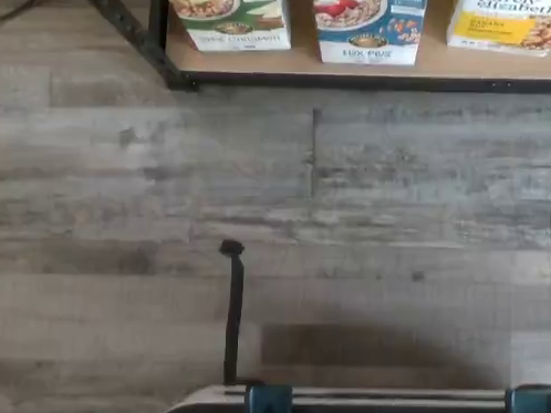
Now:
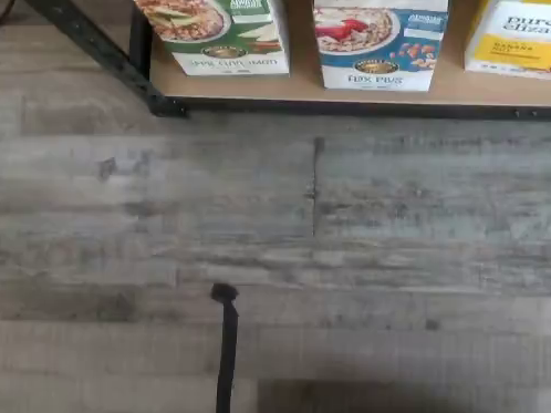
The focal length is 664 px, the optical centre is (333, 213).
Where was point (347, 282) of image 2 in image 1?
[342, 238]
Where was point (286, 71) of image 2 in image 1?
[287, 47]
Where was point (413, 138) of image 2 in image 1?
[401, 109]
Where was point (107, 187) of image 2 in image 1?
[127, 154]
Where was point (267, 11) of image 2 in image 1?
out of view
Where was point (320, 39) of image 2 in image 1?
[317, 16]
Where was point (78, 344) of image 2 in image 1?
[101, 294]
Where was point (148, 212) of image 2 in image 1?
[164, 176]
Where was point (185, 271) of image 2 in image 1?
[197, 229]
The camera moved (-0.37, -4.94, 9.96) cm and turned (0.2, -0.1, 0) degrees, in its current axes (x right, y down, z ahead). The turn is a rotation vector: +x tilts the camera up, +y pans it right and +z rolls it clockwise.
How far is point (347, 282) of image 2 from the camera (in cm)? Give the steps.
Same point in image 1: (342, 238)
Lens distortion: small
Without the rotation = (342, 238) rotated by (-0.2, 0.1, 0) degrees = (343, 240)
Shift in y = 240 − 282 = -42 px
Pixels from centre = 240 − 213 = 27 px
Depth = (focal length × move down − pixels from centre × move ahead) / shift = (664 × (-4.94) − 27 × 9.96) / (-42) = (-3280.16 − 268.92) / (-42) = -3549.08 / (-42) = 84.5 cm
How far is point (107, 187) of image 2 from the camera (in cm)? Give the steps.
Same point in image 1: (127, 154)
Lens distortion: small
Without the rotation = (127, 154) rotated by (-0.2, 0.1, 0) degrees = (128, 156)
Shift in y = 156 − 187 = -31 px
Pixels from centre = 156 − 213 = -57 px
Depth = (focal length × move down − pixels from centre × move ahead) / shift = (664 × (-4.94) − (-57) × 9.96) / (-31) = (-3280.16 − (-567.72)) / (-31) = -2712.44 / (-31) = 87.5 cm
